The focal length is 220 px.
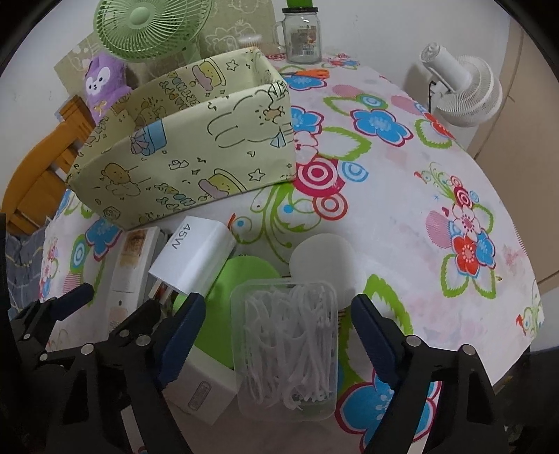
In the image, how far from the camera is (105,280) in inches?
6.90

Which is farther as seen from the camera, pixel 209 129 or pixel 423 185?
pixel 423 185

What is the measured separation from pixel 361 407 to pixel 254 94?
0.712ft

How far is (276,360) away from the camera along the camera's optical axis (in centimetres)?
11.0

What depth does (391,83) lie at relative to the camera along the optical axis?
28.3 centimetres

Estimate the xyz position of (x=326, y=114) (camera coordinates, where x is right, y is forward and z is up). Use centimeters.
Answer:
(6.2, 24.0, 16.1)

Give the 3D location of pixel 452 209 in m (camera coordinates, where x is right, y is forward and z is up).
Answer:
(0.174, 0.161, 0.030)

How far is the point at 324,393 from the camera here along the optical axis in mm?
103

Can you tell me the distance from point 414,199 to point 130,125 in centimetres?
34.2

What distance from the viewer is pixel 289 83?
0.296 metres

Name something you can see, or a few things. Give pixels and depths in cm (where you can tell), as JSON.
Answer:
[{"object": "green lid", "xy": [241, 269], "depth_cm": 15.6}, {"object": "small white box", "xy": [202, 390], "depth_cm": 9.7}, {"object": "white fan", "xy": [461, 91]}, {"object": "green fan", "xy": [150, 24]}, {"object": "round white puff", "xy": [324, 258], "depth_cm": 14.2}]

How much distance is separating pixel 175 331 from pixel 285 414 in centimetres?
9.7

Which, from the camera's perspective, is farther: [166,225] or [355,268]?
[166,225]

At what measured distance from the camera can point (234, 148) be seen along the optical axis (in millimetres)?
142

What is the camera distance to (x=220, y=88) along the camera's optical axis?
0.692 feet

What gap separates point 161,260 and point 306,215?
12.0 centimetres

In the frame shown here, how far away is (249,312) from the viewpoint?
0.389 feet

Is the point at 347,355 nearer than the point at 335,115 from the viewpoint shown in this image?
Yes
